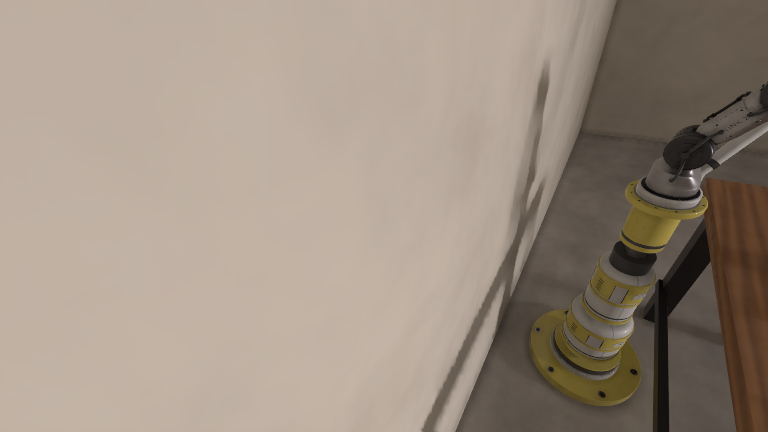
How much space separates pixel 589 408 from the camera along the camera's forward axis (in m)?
1.222

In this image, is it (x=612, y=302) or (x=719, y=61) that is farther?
(x=719, y=61)

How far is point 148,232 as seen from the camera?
133 mm

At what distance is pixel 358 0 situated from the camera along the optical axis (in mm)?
196

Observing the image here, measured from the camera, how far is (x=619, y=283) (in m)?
0.993

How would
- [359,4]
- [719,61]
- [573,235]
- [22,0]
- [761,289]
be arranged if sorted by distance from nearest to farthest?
[22,0] → [359,4] → [761,289] → [573,235] → [719,61]

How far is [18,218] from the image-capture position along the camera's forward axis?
0.329 ft

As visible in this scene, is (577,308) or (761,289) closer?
(761,289)

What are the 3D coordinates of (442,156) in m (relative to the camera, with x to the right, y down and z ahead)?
(0.072, -0.073, 0.376)

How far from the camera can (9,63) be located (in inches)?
3.57

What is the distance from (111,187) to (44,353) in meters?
0.066

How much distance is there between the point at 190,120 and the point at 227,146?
20 mm

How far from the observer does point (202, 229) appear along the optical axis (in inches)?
5.98

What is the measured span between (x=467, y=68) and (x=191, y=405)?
40.2cm

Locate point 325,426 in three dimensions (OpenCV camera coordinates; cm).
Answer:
(-6.0, 21.4, 31.2)

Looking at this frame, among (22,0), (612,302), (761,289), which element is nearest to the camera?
(22,0)

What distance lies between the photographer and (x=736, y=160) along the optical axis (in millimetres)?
2383

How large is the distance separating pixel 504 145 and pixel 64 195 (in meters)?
0.642

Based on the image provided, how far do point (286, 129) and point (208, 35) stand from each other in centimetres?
5.7

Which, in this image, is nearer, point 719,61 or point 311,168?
point 311,168

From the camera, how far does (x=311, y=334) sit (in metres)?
0.250

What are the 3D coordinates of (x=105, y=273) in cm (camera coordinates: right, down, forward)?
(-11.2, 2.3, 12.4)

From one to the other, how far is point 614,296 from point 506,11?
40.24 inches
